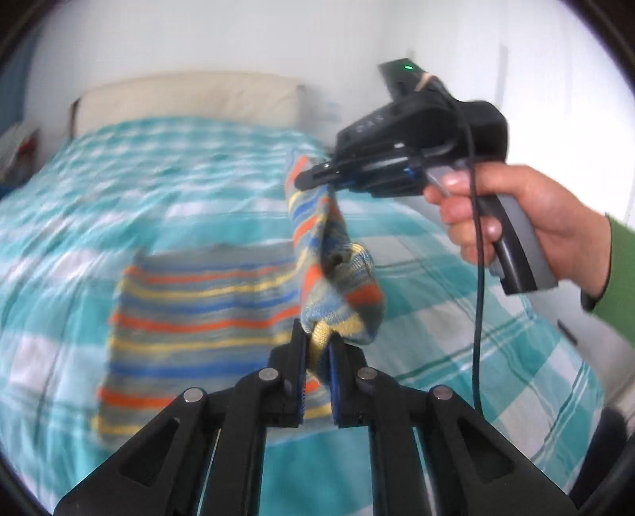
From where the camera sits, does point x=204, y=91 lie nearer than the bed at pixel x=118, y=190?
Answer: No.
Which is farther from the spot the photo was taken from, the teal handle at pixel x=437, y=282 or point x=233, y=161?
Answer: Not in the image.
